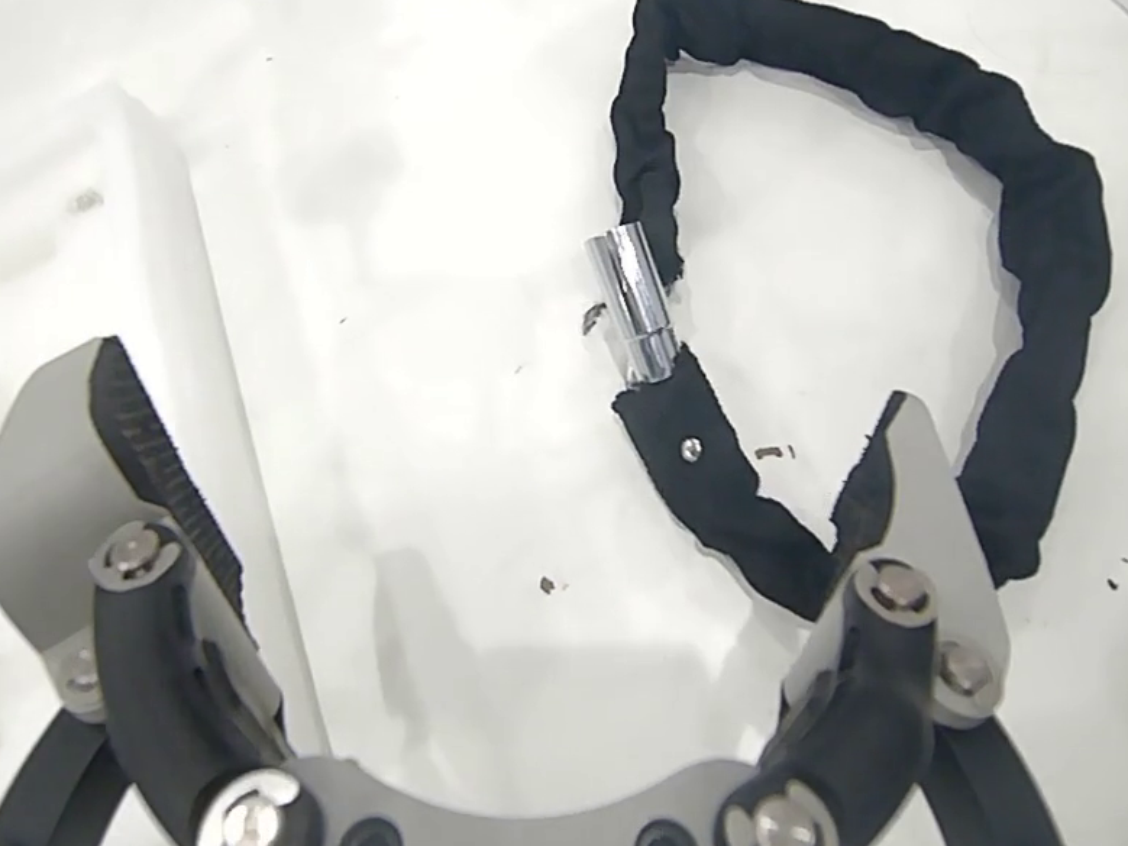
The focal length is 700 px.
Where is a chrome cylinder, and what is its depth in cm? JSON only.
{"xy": [634, 300], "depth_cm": 21.9}
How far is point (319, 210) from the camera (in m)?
0.31
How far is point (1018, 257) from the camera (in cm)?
21.7
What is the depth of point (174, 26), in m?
0.39
